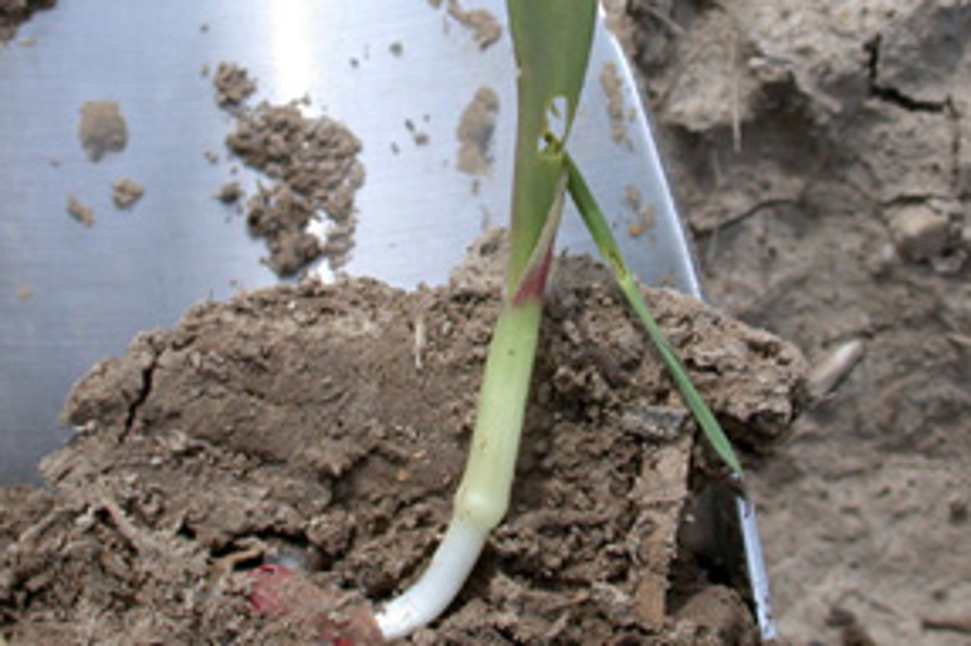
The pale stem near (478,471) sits 7.0 in from the camera.
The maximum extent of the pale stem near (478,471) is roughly 1.3 in.
